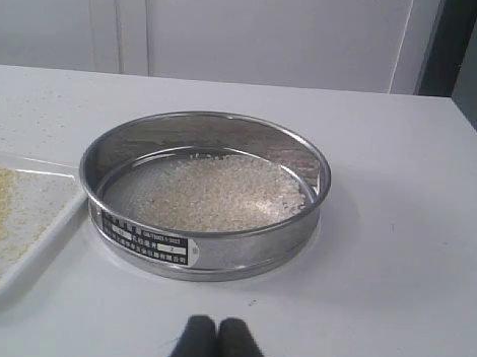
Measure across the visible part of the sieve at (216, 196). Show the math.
Physical span ≈ 17.6 cm
Edge pixels: (88, 196), (325, 196)
Span in pixels = 325 − 88 = 237 px
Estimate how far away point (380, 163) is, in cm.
52.3
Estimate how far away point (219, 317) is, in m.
0.338
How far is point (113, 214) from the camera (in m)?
0.350
